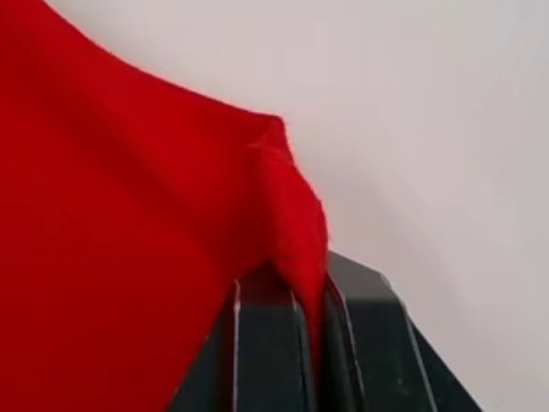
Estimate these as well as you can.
Please tell me the depth of the surface at <76, 88> as seen from the camera. Use inches. Digits only.
4.8
Which of the surface at <479, 258> and the surface at <355, 391> is at the front, depth-wise?
surface at <355, 391>
How far away does the surface at <360, 376> sit from the point where this was shot? Use inches. Digits only.
2.5
Quick one: depth of the surface at <156, 113>? Use inches. Digits only.
4.8
Would you say the surface at <363, 411> or the surface at <106, 163> is farther from the camera?
surface at <106, 163>
